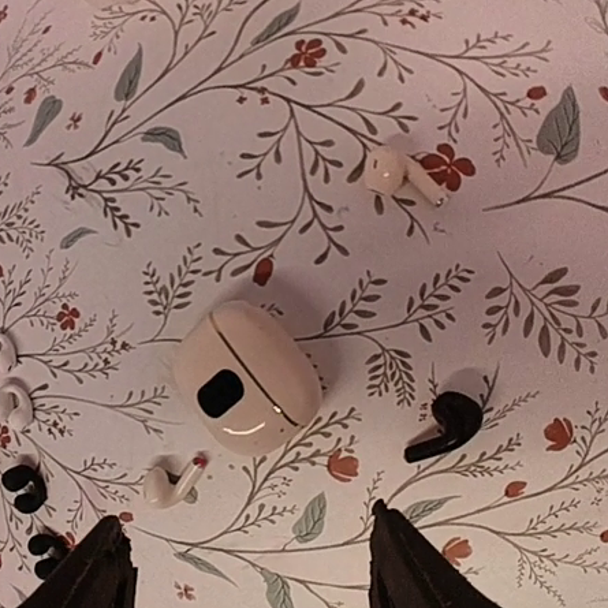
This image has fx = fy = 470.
Q1. Stitching this image onto the right end of a panorama, would the beige bud located at [160, 489] sit nearer the stitch line than the far edge? Return JSON.
A1. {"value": "yes"}

Q2. To drag the black bud located at [446, 426] toward the centre of the photo, which way should it be pulled, right or left? Return JSON.
A2. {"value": "left"}

Q3. Rotate the picture so its left edge becomes the top. Is the black bud located at [446, 426] now above or below the beige bud located at [160, 489]? Return JSON.
A3. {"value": "below"}

